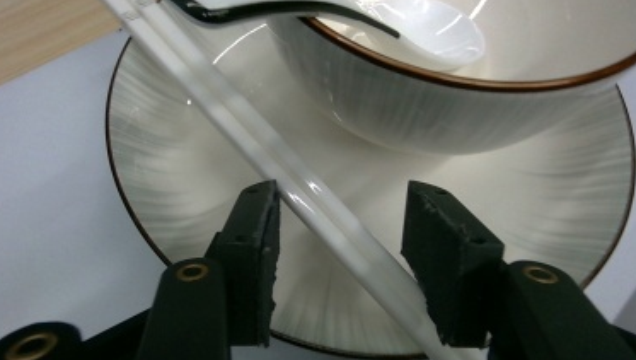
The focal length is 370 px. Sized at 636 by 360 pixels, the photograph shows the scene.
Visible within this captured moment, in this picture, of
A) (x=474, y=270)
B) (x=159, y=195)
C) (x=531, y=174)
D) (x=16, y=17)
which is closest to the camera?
(x=474, y=270)

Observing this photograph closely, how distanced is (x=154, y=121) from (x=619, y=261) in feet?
0.60

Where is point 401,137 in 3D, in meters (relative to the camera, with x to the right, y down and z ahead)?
(0.023, -0.012, 0.104)

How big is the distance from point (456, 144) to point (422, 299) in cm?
4.5

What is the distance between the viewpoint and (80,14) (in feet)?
0.65

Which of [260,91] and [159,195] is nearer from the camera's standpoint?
[159,195]

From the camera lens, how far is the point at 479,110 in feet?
0.28

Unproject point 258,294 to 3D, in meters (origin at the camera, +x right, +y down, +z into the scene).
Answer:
(-0.011, 0.021, 0.067)

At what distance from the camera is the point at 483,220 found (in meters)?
0.14

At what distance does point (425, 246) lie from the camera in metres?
0.08

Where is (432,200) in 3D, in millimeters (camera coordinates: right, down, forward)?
(25, 5, 82)

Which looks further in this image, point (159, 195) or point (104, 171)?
point (104, 171)

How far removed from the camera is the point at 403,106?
90 millimetres

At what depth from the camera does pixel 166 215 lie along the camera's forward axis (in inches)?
4.59

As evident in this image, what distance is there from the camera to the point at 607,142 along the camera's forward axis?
130 millimetres

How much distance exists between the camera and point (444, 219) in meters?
0.07

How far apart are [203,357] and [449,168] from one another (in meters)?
0.12

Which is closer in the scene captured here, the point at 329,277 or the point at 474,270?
the point at 474,270

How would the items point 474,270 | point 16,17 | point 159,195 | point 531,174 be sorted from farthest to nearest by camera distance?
point 16,17
point 531,174
point 159,195
point 474,270

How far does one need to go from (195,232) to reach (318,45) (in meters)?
0.07

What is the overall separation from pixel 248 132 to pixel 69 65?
0.12 m

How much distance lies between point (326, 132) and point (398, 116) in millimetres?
61

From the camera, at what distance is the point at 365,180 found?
0.14 metres
